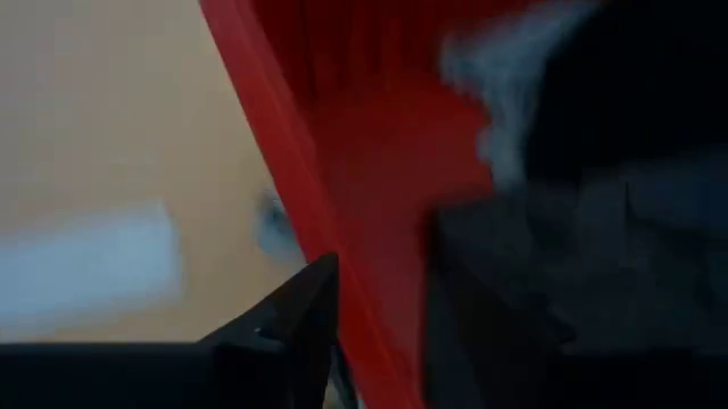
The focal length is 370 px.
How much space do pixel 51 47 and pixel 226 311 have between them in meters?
0.401

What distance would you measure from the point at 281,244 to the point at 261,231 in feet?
0.090

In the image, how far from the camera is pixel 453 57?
38.4cm

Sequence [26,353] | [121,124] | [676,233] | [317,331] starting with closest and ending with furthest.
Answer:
[26,353] < [317,331] < [676,233] < [121,124]

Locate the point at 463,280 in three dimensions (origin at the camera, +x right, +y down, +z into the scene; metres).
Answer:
(0.024, 0.018, 0.090)

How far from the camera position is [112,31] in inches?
18.26

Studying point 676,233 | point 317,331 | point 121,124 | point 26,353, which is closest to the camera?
point 26,353

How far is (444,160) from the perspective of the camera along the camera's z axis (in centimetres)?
36.5

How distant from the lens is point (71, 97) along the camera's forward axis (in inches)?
16.92

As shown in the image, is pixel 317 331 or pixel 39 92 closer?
pixel 317 331

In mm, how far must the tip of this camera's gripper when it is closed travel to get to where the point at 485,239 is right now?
219

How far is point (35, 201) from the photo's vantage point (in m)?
0.388

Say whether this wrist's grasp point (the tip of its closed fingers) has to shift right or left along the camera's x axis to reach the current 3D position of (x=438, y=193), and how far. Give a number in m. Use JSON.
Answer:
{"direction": "right", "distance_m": 0.058}

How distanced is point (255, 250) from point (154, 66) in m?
0.272

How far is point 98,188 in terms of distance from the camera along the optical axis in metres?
0.398

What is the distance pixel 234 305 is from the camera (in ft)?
1.201

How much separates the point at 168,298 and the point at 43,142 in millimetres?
237

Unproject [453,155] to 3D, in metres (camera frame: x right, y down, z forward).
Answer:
(0.086, -0.053, 0.369)

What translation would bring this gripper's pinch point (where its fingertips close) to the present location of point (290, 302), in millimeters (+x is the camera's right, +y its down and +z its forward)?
(-25, 0, -37)

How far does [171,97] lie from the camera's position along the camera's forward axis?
438 millimetres

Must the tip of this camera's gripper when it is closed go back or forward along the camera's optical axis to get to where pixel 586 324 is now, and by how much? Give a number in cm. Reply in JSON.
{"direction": "back", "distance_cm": 4.6}

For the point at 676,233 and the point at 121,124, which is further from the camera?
the point at 121,124

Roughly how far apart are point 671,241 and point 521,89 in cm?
19.2

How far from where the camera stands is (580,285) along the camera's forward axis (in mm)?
293

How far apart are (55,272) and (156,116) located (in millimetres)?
195

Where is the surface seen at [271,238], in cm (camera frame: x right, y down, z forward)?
(-10.1, 3.2, 38.8)

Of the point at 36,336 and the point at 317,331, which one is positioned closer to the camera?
the point at 317,331
